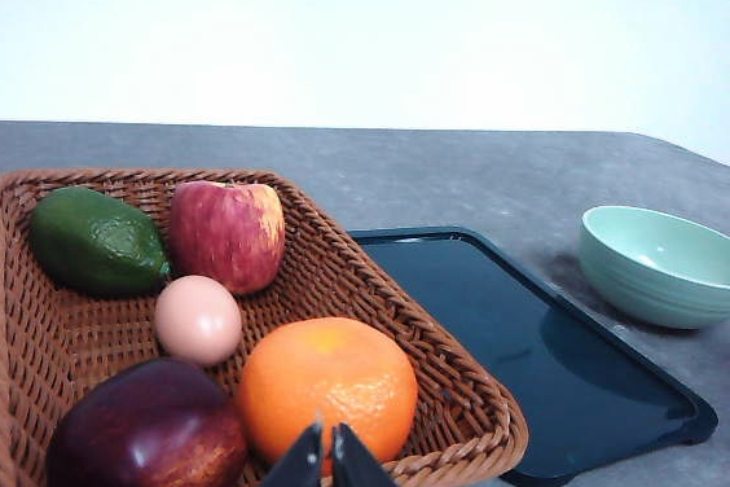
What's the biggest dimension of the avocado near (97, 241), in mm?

roughly 82 mm

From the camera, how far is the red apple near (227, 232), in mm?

roughly 335 mm

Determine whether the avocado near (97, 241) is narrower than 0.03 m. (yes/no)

no

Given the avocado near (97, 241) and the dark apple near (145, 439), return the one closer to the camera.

the dark apple

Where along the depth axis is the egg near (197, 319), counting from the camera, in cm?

roughly 28.9 cm

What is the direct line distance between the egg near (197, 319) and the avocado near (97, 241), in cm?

roughly 8.5 cm

